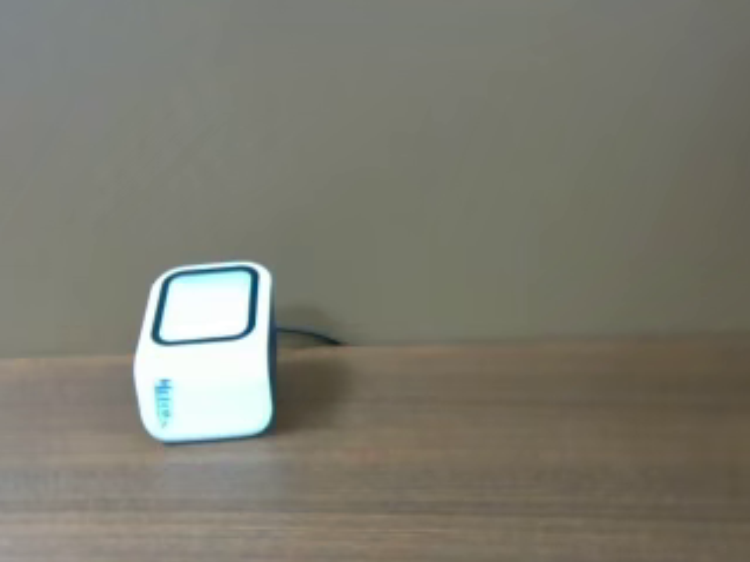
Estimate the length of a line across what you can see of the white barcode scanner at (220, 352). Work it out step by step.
True size ≈ 9.2 cm
Edge pixels: (137, 352), (273, 352)
Size in the image = 273 − 137 = 136 px
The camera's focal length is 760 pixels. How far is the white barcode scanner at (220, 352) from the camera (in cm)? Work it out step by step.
Depth = focal length × true size / size in the image = 760 × 9.2 / 136 = 51.4 cm
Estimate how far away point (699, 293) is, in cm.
59.9
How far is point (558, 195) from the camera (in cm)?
57.5
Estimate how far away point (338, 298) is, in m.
0.629
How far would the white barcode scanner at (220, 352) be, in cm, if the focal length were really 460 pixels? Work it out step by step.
Depth = focal length × true size / size in the image = 460 × 9.2 / 136 = 31.1 cm
